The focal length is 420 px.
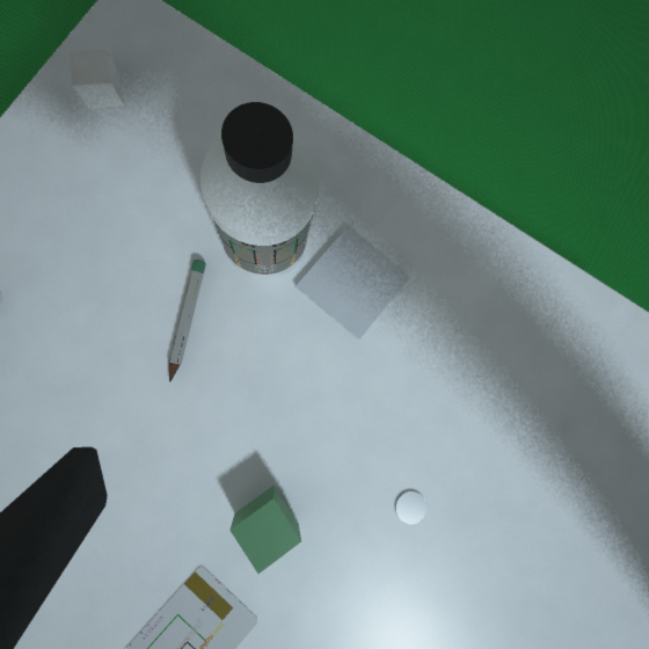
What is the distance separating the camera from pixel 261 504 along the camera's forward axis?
0.265 metres

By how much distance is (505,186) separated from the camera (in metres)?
1.299

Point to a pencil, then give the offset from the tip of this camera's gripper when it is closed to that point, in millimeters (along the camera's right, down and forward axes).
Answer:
(186, 316), offset (-106, -34, 207)

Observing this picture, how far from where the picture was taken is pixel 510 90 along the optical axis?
1.340 metres

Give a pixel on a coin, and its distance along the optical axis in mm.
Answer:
(410, 507), 299 mm

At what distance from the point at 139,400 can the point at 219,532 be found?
0.105m

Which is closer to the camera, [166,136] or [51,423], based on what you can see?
[51,423]

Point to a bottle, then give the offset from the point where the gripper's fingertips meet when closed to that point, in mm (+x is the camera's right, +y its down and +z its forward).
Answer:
(260, 190), offset (-40, -90, 110)

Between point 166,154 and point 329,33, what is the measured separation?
1252mm

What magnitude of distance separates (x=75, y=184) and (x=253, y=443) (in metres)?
0.223

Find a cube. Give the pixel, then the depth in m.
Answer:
(265,530), 0.258 m

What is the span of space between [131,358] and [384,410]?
0.182 metres

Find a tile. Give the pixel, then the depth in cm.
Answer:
(352,283), 30.9 cm

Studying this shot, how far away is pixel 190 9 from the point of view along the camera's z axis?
124.4 cm

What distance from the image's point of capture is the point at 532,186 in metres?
1.310

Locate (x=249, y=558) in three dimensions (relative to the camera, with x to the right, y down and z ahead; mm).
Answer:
(-45, 142, 255)

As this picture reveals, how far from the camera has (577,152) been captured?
1343 millimetres

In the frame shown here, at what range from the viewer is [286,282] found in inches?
12.20

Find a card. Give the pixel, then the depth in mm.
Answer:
(198, 618), 276 mm

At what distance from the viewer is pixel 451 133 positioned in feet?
4.258

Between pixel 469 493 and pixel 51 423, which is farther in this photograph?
pixel 469 493

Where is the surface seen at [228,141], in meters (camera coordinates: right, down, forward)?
(-0.040, -0.076, 0.174)
